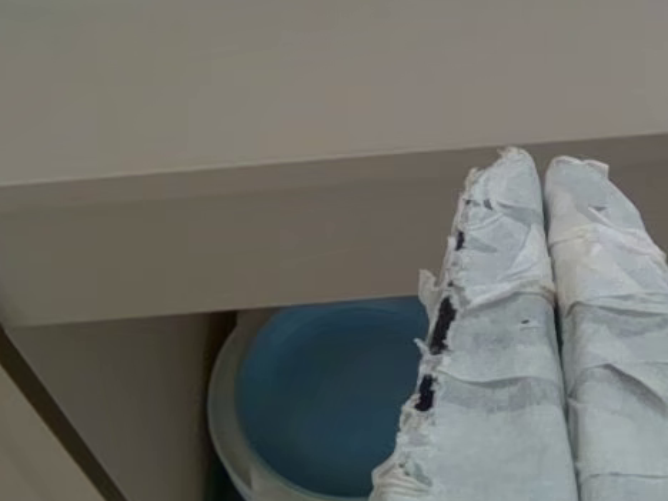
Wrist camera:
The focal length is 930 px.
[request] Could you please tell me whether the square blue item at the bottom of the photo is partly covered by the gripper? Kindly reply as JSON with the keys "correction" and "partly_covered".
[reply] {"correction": "The blue item is round, not square.", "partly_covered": true}
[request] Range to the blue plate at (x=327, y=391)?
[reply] 30.8in.
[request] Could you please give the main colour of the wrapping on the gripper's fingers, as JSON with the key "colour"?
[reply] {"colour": "white"}
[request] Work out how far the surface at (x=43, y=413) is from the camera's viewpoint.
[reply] 18.1in.
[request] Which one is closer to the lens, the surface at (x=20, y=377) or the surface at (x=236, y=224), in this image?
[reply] The surface at (x=236, y=224).
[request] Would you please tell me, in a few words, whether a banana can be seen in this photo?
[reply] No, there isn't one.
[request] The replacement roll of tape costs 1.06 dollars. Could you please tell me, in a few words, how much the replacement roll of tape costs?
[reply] 1.06 dollars
